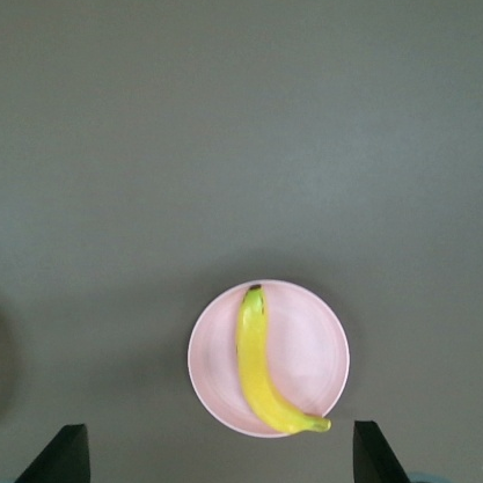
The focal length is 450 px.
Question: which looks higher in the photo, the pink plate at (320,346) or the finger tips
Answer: the pink plate at (320,346)

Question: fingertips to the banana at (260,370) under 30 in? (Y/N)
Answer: Y

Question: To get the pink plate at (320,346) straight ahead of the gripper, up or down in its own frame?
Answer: down

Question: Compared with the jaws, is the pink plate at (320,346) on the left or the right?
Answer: right

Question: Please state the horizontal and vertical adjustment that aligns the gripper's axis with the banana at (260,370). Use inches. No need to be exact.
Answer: right by 1; down by 4

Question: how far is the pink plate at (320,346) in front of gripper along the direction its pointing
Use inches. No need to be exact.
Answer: 15

